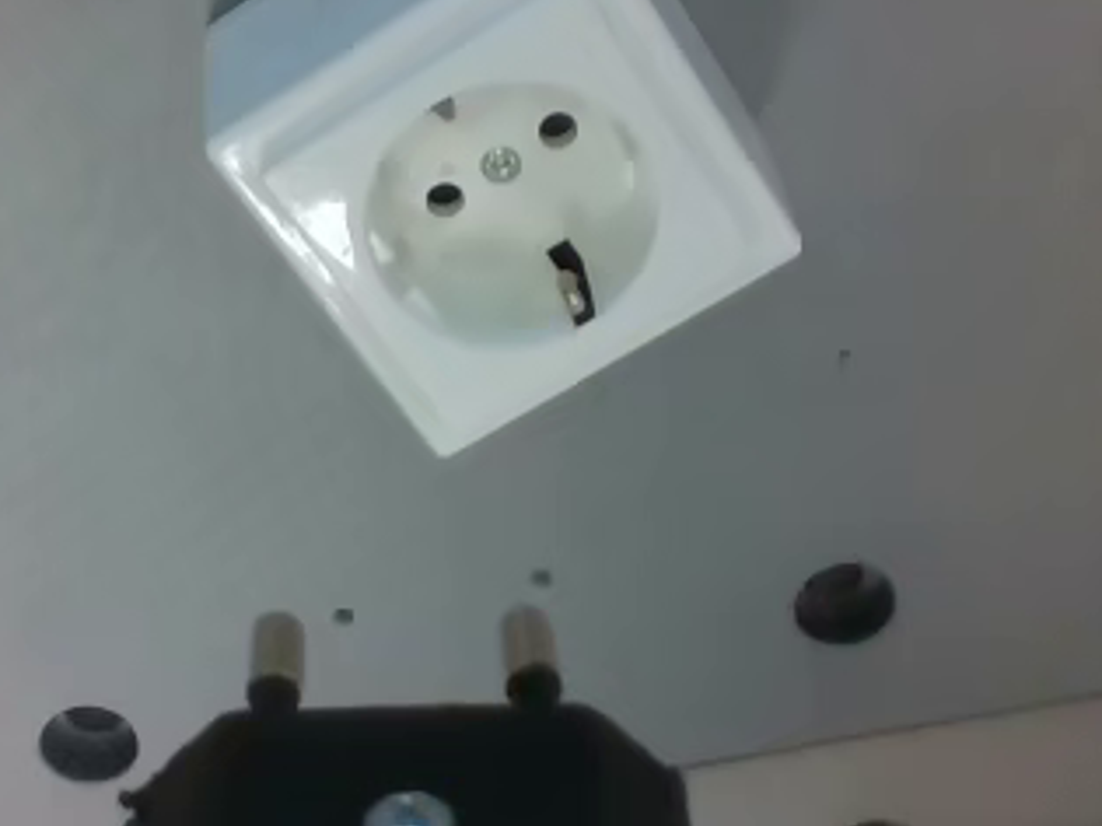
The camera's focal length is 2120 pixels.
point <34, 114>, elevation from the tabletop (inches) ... 0.0
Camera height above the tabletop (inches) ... 12.2
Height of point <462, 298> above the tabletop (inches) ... 1.7
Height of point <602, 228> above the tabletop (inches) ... 1.5
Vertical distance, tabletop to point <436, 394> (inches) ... 1.9
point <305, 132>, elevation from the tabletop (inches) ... 2.1
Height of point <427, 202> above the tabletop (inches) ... 1.4
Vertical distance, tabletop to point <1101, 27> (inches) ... 0.0
